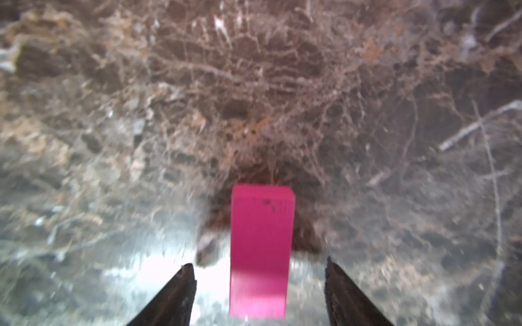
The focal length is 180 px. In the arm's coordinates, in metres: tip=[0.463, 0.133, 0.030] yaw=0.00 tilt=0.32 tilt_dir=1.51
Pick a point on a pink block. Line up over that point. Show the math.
Pink block: at (263, 205)
Going straight down, the gripper lands at: (259, 271)
Gap right in the image ≈ 0.001 m
Gap up in the image ≈ 0.036 m
Image right, in the arm's axes = (cos(yaw), sin(yaw)) = (cos(0.00), sin(0.00)) = (1.000, 0.000)
Image up, in the arm's axes = (-sin(yaw), cos(yaw)) = (0.000, 1.000)
Move = gap right × image right + gap up × image up = 0.001 × (1.000, 0.000) + 0.036 × (0.000, 1.000) = (0.001, 0.036) m
Target = tip + move = (0.463, 0.133) + (0.001, 0.036) = (0.464, 0.169) m
Distance to move = √(0.001² + 0.036²) = 0.036 m
Lined up already (within 0.02 m)? 0.036 ≥ 0.02, so no
